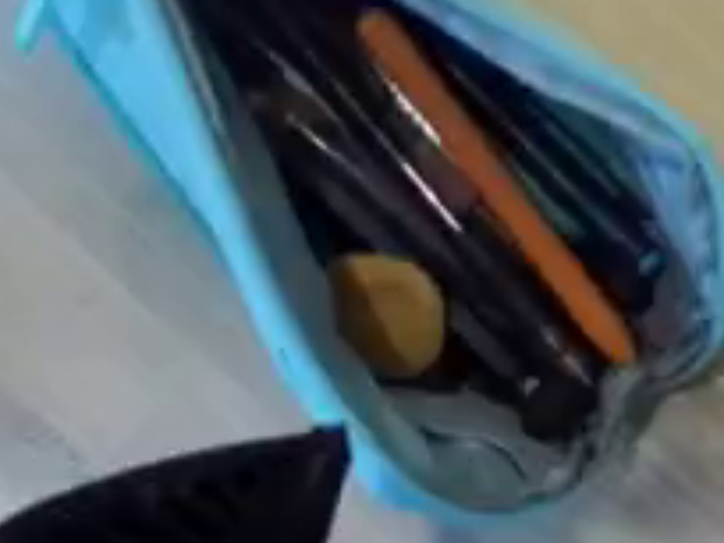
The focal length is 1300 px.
I'd like the distance from the camera to point (381,353). Measure in meters. Answer: 0.356 m
depth of point (690,189)
Measure in meters. Answer: 0.286 m
Depth to point (168,271), please. Measure in meters. Answer: 0.403 m
Is point (668,317) nearer the camera than point (214,278) is? Answer yes or no. Answer: yes
For point (434,299) and point (118,456), whose distance to the camera is larger? Answer: point (118,456)
